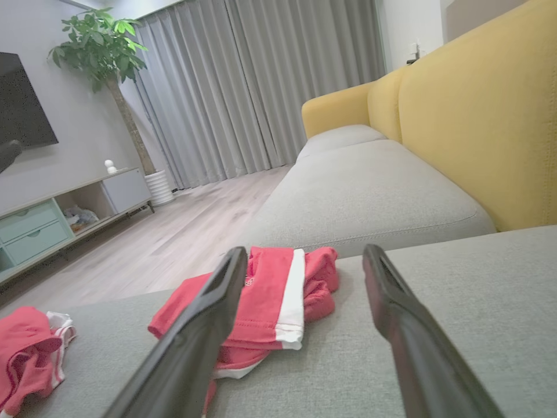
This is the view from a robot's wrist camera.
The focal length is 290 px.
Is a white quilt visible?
No
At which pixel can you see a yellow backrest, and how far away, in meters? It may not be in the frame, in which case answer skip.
509,115, 0.48 m
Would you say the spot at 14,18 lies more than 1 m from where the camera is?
Yes
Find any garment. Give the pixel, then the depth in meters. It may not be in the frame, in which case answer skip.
272,296, 0.26 m
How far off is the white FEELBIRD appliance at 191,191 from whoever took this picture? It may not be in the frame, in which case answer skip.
skip
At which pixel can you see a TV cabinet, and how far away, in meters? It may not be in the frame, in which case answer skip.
28,226, 1.92 m
